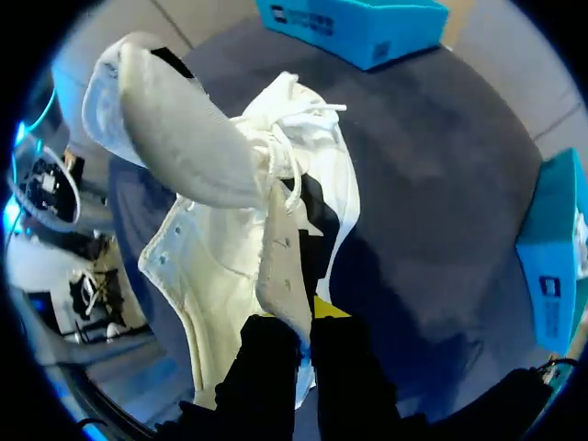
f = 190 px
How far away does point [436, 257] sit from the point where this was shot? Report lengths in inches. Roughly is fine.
8 in

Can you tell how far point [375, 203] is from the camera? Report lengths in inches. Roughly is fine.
9 in

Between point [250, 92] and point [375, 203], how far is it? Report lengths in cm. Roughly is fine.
29 cm

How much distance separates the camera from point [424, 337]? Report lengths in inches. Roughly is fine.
8 in

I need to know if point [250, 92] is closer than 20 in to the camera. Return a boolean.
true

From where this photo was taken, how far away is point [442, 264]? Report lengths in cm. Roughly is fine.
21 cm

